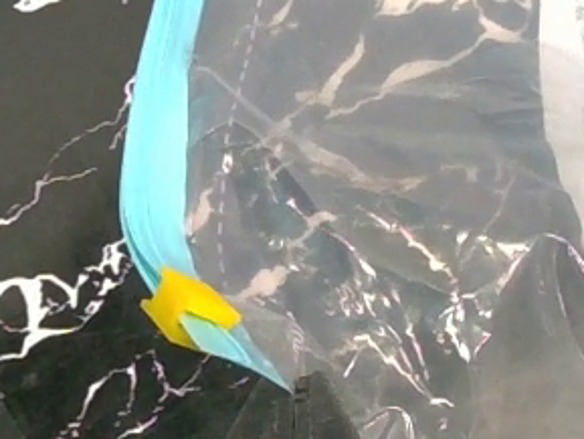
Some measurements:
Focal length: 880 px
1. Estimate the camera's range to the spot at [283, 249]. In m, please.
Somewhere near 0.282 metres.
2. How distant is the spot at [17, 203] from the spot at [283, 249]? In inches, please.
Approximately 3.6 inches.
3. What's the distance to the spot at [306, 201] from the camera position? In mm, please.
Roughly 286 millimetres.
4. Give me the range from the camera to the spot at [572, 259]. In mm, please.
268 millimetres or so.
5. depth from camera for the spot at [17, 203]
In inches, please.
Close to 11.7 inches.
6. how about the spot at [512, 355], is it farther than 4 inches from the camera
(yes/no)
yes
